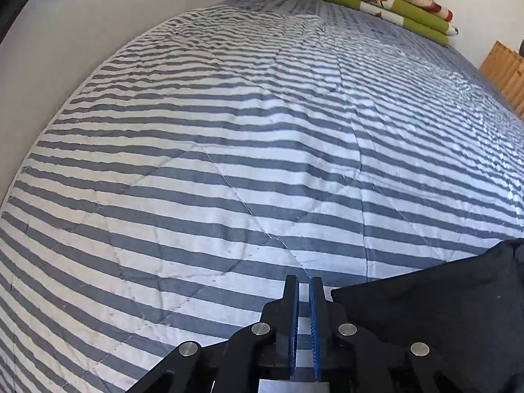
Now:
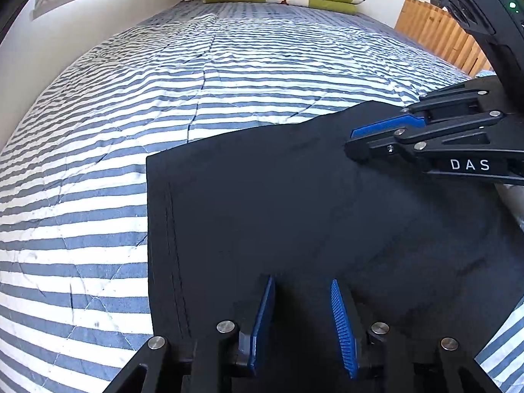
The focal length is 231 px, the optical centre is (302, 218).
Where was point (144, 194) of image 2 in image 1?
hidden
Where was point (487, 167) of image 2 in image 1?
moved
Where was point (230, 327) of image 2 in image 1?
on the gripper
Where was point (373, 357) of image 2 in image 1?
on the gripper
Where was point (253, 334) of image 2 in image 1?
on the gripper
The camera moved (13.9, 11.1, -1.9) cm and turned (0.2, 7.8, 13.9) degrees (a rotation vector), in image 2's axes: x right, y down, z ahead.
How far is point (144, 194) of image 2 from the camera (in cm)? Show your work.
Match in image 1: hidden, so can't triangulate
Depth ≈ 15.3 cm
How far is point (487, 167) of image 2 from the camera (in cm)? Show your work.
Match in image 1: it moved, so can't triangulate
Depth ≈ 10.0 cm
